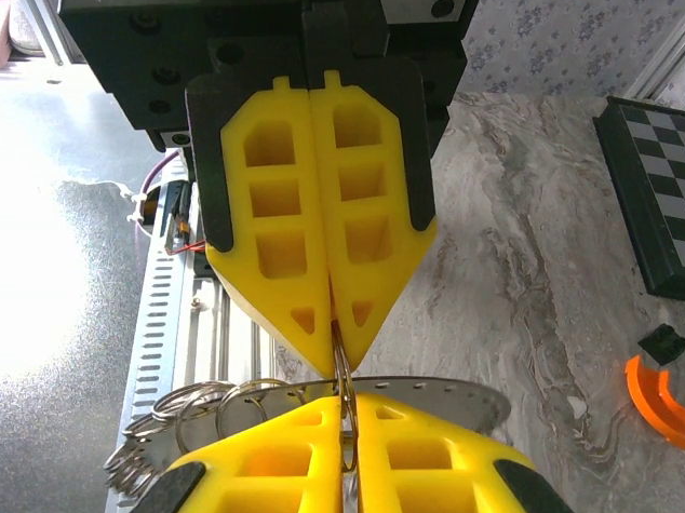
lens-to-surface at (x=469, y=220) distance = 536 millimeters.
lens-to-surface at (x=583, y=145) distance = 659 millimeters.
lens-to-surface at (x=53, y=422) distance = 350 millimeters.
lens-to-surface at (x=630, y=136) distance = 616 millimeters.
lens-to-surface at (x=16, y=63) distance = 610 millimeters.
lens-to-surface at (x=301, y=431) distance = 74 millimeters.
